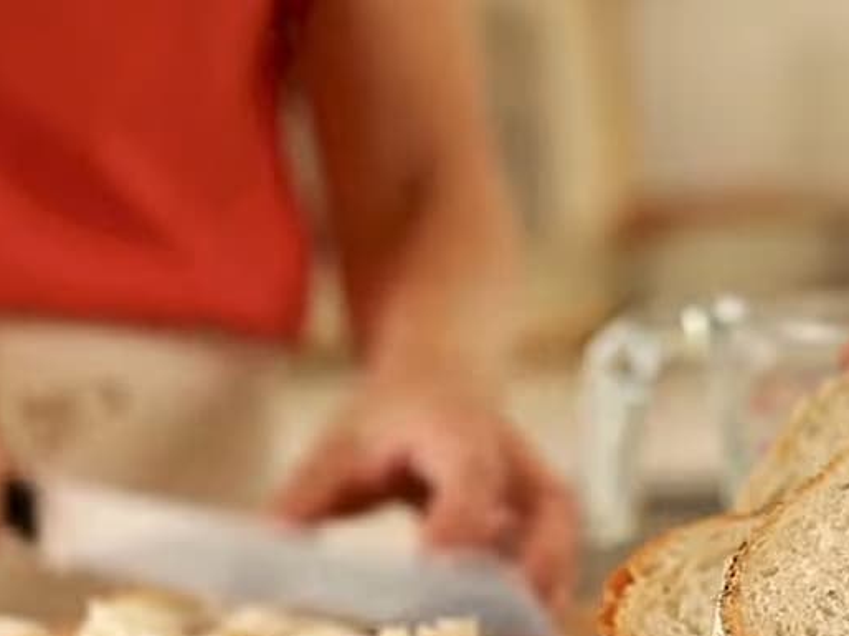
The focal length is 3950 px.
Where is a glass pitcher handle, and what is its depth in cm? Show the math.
Location: (625, 413)
Edge pixels: (588, 541), (653, 326)
Apparent size = sqrt((653 - 588)^2 + (541 - 326)^2) = 225 px
Real size: about 6.8 cm
Distance = focal length * real size / apparent size = 3950 * 6.8 / 225 = 119.4 cm
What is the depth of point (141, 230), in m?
1.201
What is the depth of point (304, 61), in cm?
129.0
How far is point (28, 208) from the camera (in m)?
1.178
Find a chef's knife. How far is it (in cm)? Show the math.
Location: (266, 564)
Edge pixels: (5, 511), (549, 618)
Apparent size = sqrt((549 - 5)^2 + (618 - 511)^2) = 554 px
Real size: about 15.7 cm
Distance = focal length * real size / apparent size = 3950 * 15.7 / 554 = 111.9 cm
